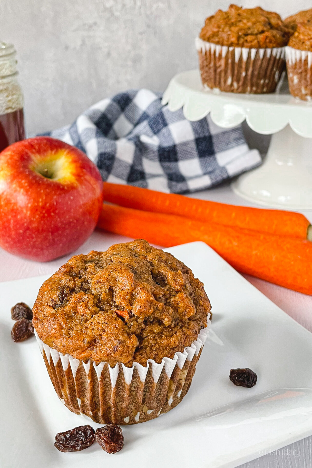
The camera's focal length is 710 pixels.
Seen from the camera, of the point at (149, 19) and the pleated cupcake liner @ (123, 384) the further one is the point at (149, 19).
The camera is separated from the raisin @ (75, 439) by 29.2 cm.
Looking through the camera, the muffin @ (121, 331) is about 29.5 cm away.
